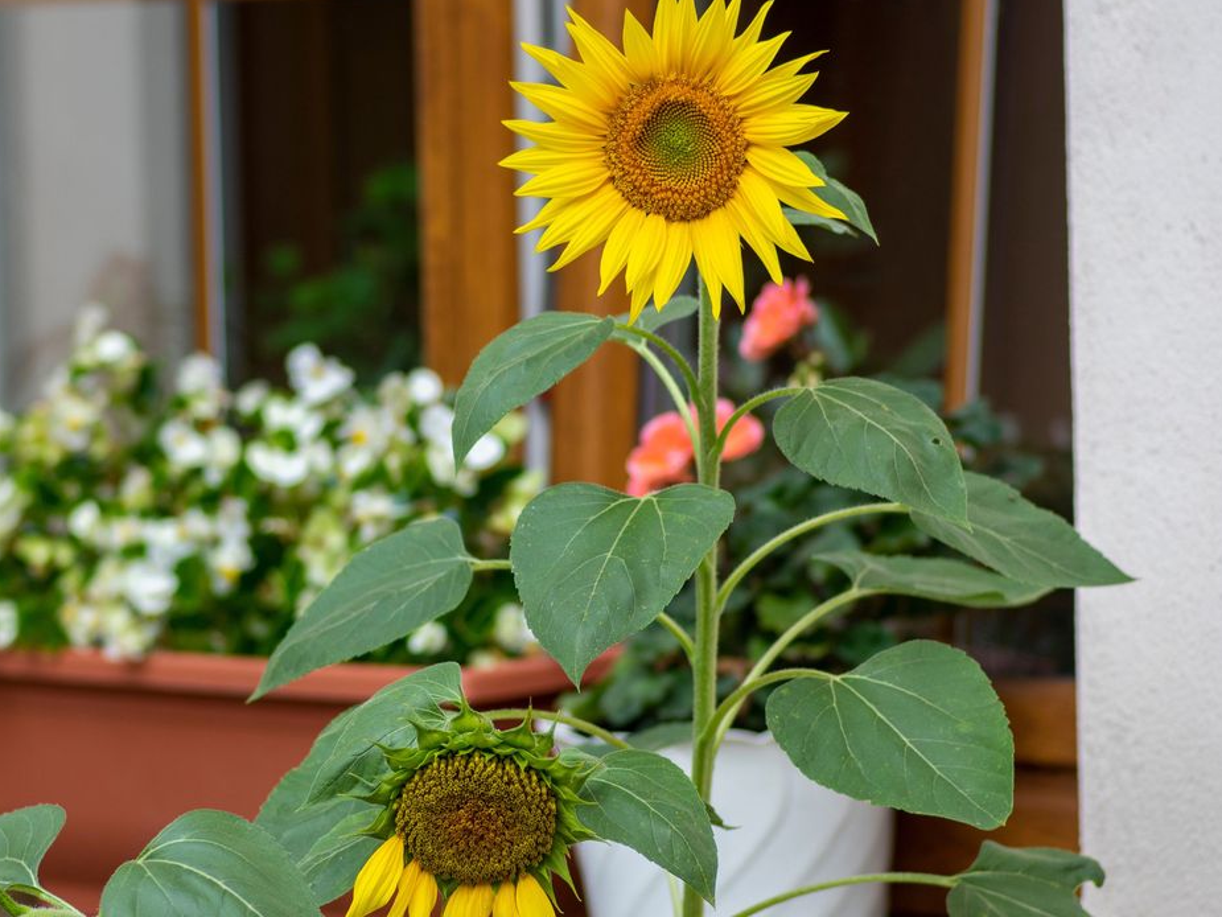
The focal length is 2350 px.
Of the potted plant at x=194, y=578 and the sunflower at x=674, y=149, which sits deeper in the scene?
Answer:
the potted plant
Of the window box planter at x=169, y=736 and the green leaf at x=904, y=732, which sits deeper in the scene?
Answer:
the window box planter
